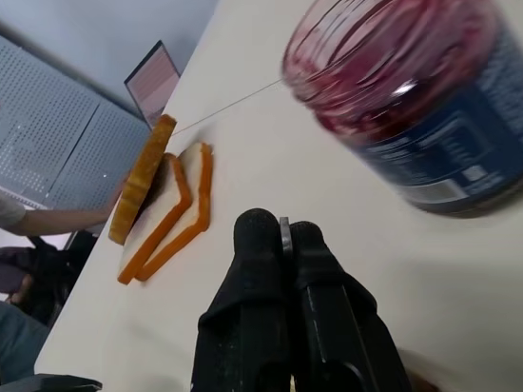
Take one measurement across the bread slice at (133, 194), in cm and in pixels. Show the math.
Physical size ≈ 14.6 cm
Edges: (113, 240), (168, 116)
Size in pixels = √((168 - 113)² + (240 - 116)²) = 136 px
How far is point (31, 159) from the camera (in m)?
1.294
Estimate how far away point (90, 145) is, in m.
1.392
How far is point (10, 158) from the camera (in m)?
1.262
